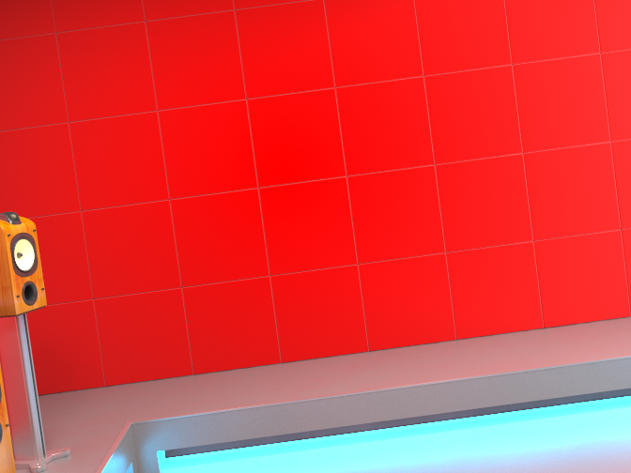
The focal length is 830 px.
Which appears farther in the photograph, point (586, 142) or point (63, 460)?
point (586, 142)

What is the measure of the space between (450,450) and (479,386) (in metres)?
0.36

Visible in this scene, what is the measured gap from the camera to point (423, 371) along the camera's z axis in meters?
4.19

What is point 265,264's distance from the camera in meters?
4.68

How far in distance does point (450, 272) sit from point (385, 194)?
57cm

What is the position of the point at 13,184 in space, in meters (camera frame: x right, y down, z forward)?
(-1.68, -0.29, 4.59)

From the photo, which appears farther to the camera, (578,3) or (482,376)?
(578,3)

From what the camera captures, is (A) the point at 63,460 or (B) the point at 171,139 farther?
(B) the point at 171,139

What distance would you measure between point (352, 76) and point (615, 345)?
1970mm

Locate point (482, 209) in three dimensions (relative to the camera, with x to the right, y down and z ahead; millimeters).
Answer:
(938, -152, 4710)

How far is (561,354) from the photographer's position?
4.17 meters

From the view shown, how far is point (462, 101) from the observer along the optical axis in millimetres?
4657

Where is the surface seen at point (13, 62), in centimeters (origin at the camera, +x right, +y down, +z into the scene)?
(-167, -97, 454)

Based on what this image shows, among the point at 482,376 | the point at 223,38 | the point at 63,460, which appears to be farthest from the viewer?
the point at 223,38

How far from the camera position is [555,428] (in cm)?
387

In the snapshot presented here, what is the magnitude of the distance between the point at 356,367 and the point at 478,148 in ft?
4.58

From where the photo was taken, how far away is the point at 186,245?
15.3ft

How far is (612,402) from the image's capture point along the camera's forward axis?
4137 mm

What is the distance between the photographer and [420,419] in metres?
4.17

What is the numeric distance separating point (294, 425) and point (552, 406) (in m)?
1.29

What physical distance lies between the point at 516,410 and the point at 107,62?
2.85 metres

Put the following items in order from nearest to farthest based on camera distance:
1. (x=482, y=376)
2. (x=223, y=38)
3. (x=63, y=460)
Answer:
(x=63, y=460), (x=482, y=376), (x=223, y=38)

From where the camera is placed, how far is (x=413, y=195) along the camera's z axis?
469cm
